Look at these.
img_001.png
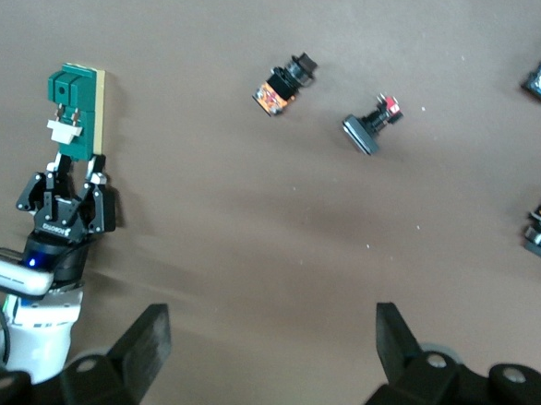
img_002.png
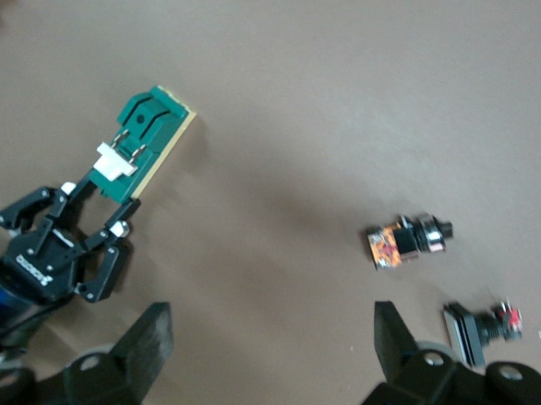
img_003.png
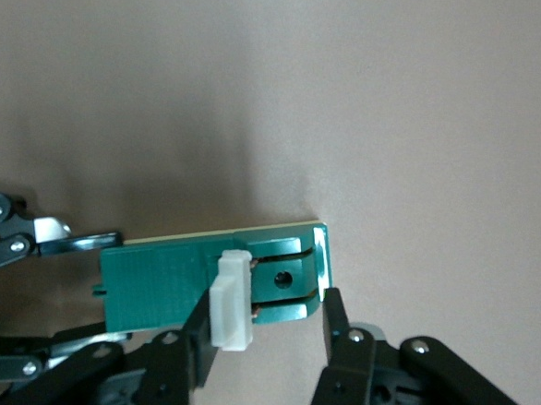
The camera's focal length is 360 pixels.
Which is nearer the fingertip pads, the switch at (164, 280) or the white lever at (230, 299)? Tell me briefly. The white lever is nearer.
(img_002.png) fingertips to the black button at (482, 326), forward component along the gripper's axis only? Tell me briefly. Looks like 156 mm.
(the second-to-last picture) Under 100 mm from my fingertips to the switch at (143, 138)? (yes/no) no
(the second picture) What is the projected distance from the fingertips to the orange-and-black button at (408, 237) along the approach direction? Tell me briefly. That'd be 160 mm.
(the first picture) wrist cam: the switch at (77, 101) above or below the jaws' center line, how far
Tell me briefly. Move 131 mm up.
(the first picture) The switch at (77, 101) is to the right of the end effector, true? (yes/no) no
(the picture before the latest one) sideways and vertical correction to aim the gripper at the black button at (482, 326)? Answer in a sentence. Move the gripper 187 mm to the right and 92 mm down.
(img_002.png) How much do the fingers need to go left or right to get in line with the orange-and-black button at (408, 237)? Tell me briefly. Roughly 115 mm to the right.
